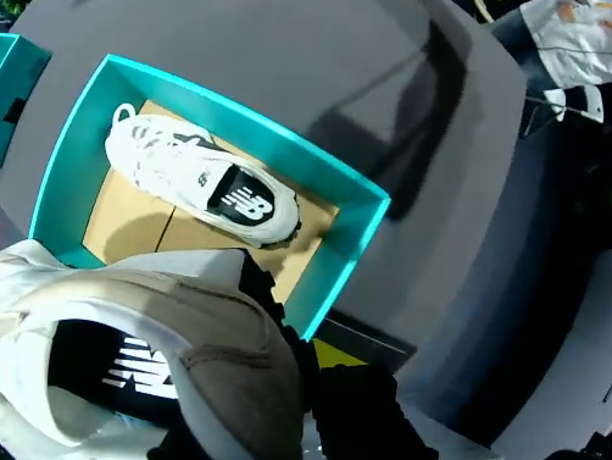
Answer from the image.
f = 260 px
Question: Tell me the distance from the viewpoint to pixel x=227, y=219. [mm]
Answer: 299

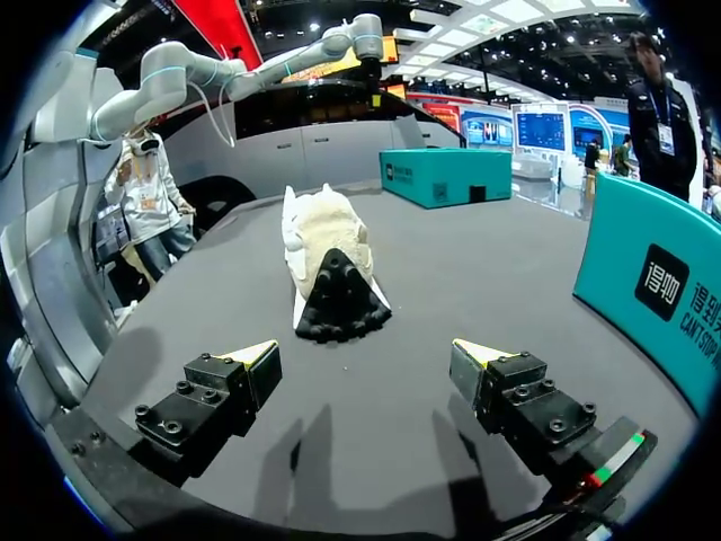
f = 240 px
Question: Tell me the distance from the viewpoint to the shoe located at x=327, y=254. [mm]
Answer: 173

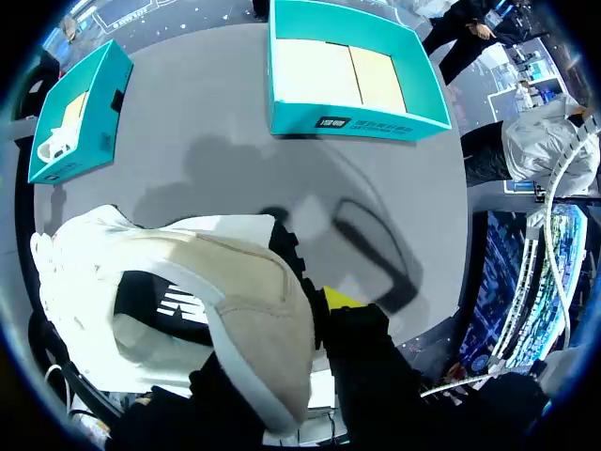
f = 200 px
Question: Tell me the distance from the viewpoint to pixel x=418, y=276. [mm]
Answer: 476

